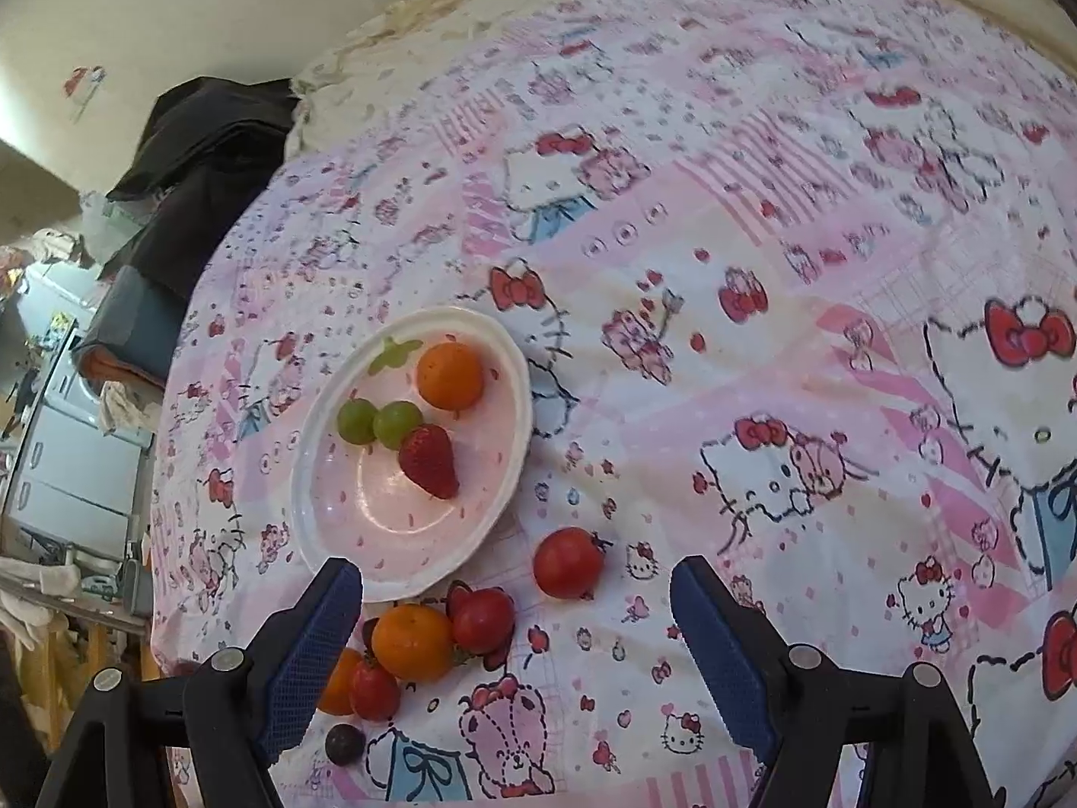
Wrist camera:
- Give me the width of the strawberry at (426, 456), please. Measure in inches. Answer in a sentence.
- The estimated width of the strawberry at (426, 456) is 1.2 inches.
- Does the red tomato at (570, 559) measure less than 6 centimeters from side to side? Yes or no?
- Yes
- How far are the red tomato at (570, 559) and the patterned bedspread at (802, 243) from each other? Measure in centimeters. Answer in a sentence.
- The patterned bedspread at (802, 243) lies at a distance from the red tomato at (570, 559) of about 19.7 centimeters.
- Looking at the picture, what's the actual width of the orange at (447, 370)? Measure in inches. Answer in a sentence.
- The physical width of the orange at (447, 370) comes out to 1.6 inches.
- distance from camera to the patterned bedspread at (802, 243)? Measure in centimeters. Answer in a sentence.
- Looking through the camera, the patterned bedspread at (802, 243) is about 19.3 centimeters away.
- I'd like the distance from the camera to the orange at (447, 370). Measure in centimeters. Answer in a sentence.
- The estimated depth of the orange at (447, 370) from the camera is 27.5 centimeters.
